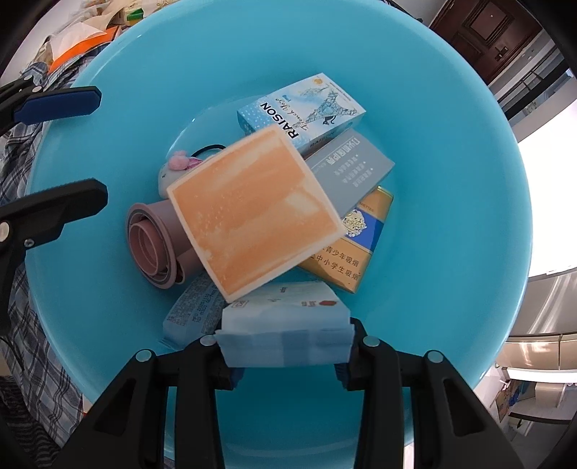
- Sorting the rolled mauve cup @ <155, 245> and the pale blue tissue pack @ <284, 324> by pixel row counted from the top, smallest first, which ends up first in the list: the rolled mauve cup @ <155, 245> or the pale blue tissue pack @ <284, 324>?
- the rolled mauve cup
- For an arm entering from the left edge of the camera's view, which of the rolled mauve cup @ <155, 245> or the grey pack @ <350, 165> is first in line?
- the rolled mauve cup
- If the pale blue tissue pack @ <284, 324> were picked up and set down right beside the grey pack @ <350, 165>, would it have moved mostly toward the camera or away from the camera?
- away from the camera
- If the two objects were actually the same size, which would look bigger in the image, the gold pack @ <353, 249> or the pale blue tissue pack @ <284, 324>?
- the pale blue tissue pack
